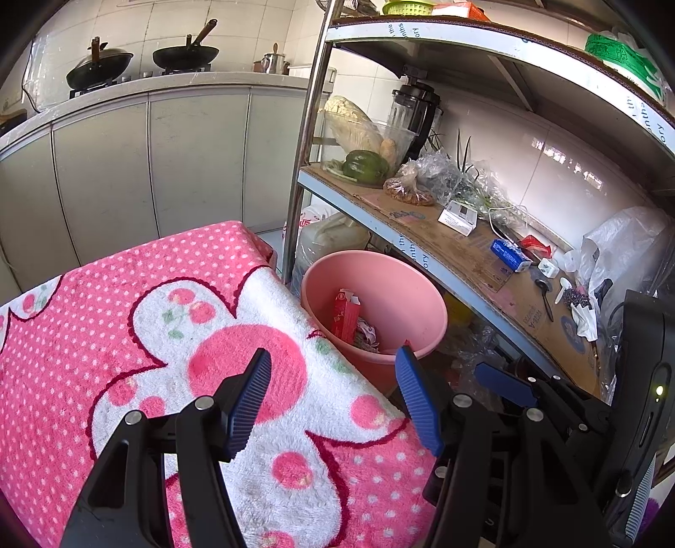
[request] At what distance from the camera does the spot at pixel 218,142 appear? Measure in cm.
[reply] 82.3 cm, roughly.
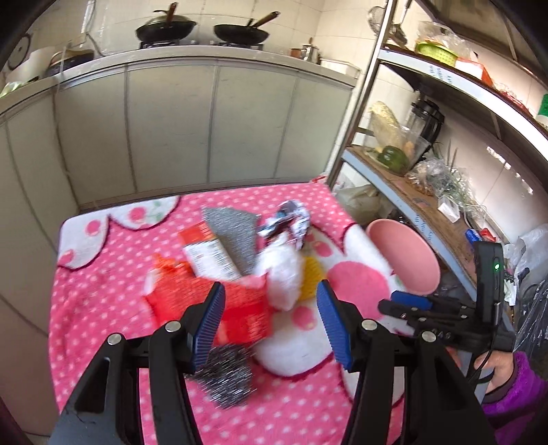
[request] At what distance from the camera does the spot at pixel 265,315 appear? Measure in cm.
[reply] 18.5 cm, roughly.
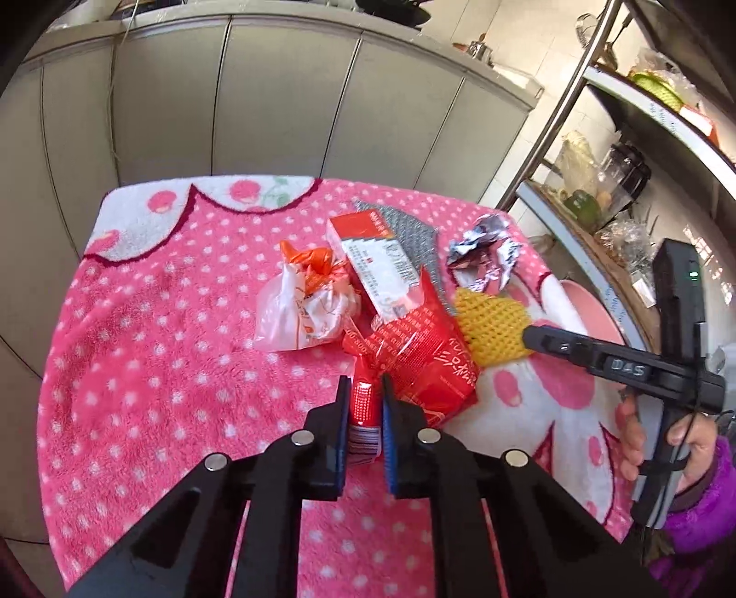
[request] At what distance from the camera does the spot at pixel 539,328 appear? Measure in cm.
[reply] 19.3 cm, roughly.
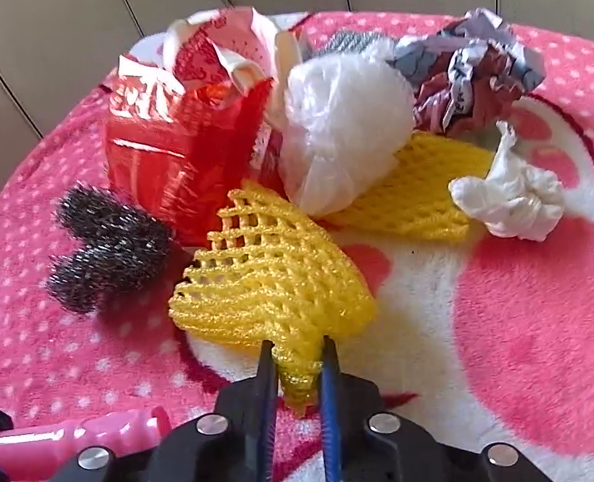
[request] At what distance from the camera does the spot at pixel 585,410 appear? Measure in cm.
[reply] 10.2 cm, roughly.
